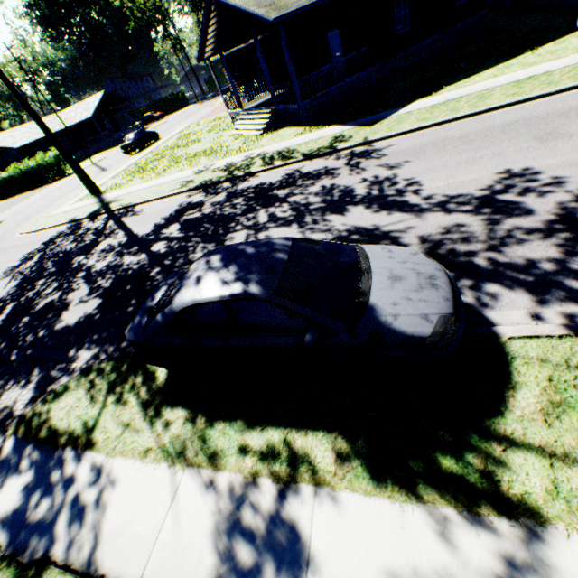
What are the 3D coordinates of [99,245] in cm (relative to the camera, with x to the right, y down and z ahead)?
(-778, -180, 1188)

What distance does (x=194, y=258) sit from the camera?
8266 millimetres

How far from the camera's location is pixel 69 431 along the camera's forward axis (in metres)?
4.86

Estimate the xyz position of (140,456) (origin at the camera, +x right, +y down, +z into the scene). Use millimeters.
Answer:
(-2106, 2375, 4098)

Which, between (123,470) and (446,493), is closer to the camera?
(446,493)

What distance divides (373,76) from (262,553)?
20.4 meters

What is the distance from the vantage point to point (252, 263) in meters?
3.98

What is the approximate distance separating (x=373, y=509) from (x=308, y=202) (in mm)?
7443

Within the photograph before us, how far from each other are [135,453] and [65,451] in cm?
142

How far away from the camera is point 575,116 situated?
732 cm

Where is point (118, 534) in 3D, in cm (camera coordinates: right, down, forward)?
(-203, 292, 344)

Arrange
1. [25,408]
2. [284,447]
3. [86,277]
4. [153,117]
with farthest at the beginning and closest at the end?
[153,117] > [86,277] > [25,408] > [284,447]

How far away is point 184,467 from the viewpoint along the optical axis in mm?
3783

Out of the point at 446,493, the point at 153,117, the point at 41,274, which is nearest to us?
the point at 446,493

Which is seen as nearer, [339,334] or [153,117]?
[339,334]

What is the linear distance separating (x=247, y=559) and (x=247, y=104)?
26.3 metres

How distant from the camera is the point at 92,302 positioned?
27.2 feet

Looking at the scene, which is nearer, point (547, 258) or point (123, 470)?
point (123, 470)

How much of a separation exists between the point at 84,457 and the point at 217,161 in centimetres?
1479

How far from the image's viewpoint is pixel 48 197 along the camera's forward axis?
26.9 metres

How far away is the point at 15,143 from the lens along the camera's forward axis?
1522 inches

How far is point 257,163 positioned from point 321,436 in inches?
474

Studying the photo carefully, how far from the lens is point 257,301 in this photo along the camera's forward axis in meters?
3.53
